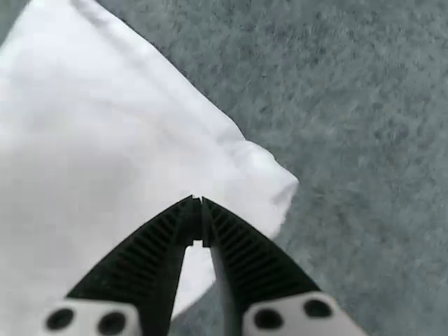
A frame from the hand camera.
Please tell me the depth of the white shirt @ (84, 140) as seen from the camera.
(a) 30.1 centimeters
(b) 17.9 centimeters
b
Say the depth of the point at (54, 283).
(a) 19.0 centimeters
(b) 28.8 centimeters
a
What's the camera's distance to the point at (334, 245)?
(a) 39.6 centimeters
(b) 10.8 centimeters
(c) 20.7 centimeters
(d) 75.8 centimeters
c
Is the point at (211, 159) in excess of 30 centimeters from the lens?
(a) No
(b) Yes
a
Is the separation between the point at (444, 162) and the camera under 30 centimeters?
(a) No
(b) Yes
b
